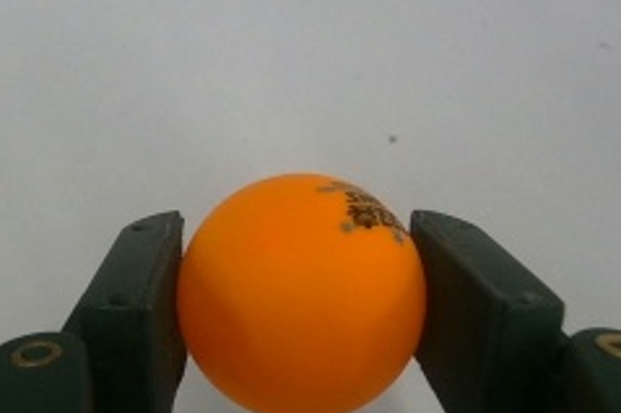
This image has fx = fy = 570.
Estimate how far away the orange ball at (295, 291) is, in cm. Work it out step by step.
Real span: about 4.0 cm
Endpoints: (215, 211), (389, 385)
Apparent span = sqrt((389 - 215)^2 + (385 - 211)^2) = 246 px
Distance from the camera = focal length * real span / apparent span = 570 * 4.0 / 246 = 9.3 cm
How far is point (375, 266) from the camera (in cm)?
8.6
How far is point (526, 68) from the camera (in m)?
0.165
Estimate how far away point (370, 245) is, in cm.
8.7
